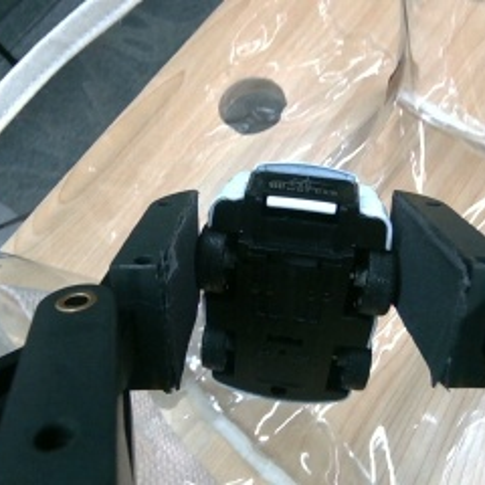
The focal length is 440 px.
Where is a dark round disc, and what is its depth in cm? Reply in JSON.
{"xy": [251, 102], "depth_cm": 32.8}
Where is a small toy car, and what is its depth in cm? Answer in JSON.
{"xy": [292, 289], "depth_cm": 10.3}
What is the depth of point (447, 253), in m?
0.080
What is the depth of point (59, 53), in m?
0.135
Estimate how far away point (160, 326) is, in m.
0.078
